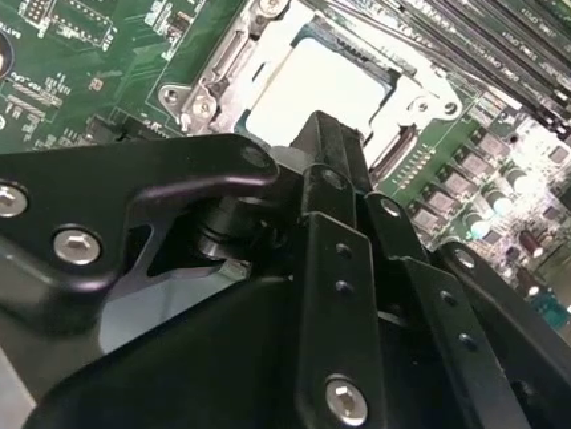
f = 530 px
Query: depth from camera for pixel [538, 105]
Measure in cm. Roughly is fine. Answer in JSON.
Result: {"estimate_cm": 21}
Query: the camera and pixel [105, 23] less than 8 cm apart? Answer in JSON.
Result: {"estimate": false}
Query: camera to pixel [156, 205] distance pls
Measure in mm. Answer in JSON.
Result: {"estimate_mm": 91}
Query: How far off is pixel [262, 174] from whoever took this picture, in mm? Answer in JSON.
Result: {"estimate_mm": 110}
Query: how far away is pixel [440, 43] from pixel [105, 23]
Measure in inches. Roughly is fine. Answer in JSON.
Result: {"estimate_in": 5}
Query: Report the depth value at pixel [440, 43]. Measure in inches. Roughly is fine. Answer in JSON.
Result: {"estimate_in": 8}
